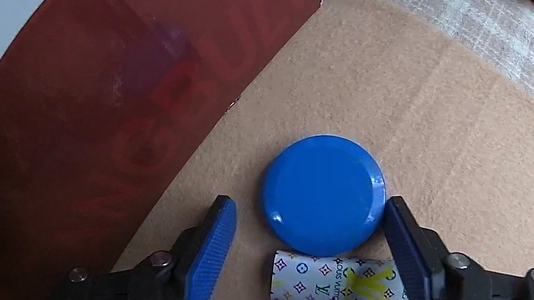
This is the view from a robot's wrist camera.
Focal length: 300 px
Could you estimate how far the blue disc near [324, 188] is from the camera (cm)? I'd estimate 11 centimeters.
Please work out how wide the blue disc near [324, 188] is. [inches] 2 inches or so.
